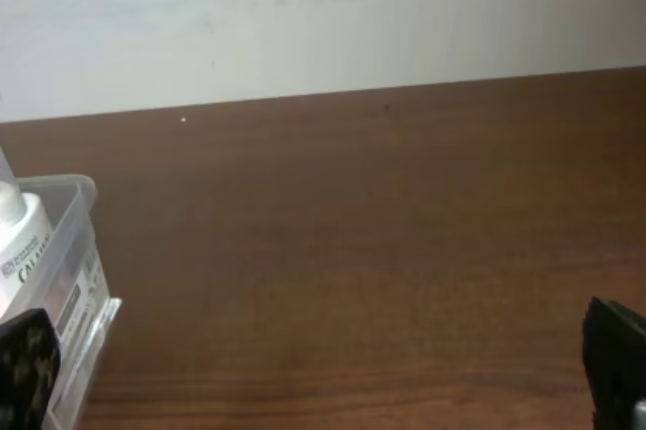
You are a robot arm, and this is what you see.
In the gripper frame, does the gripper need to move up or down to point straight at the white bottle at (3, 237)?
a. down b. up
a
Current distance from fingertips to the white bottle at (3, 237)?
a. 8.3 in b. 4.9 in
a
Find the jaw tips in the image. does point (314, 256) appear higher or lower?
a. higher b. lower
a
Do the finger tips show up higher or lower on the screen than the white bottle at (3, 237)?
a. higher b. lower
b
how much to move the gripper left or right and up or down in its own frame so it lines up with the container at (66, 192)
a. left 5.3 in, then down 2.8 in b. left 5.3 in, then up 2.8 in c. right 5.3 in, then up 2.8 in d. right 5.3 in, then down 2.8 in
a
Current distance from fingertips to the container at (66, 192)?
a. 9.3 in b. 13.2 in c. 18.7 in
a
